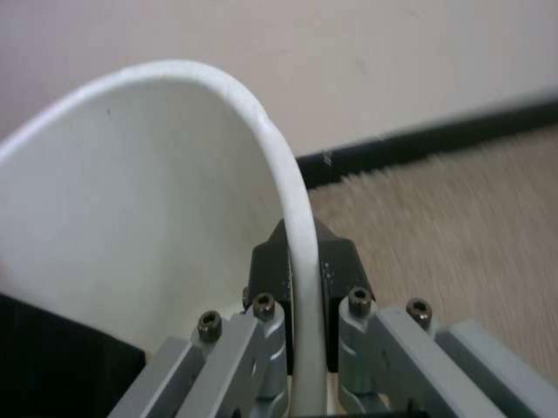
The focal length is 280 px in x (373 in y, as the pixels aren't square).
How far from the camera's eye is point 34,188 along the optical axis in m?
0.18

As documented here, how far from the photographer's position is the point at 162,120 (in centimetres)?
18.1

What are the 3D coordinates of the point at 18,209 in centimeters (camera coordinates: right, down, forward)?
(-16.9, -0.1, 18.1)

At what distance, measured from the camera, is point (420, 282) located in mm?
310

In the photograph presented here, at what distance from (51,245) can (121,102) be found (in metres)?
0.10

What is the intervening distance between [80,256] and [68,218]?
0.082 feet

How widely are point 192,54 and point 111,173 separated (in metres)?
0.21

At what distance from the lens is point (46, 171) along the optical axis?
0.18 m

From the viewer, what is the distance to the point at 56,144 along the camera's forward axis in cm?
18.1

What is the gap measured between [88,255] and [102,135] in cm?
7.4

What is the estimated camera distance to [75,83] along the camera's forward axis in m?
0.36

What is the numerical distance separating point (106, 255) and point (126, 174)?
0.06m

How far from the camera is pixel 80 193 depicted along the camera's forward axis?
0.20 metres

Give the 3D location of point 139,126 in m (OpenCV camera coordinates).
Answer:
(-0.092, -0.042, 0.185)

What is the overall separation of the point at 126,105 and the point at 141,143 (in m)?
0.02

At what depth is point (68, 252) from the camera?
0.21 m

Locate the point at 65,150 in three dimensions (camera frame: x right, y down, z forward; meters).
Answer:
(-0.141, -0.031, 0.184)

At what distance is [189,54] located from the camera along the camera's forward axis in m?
0.36
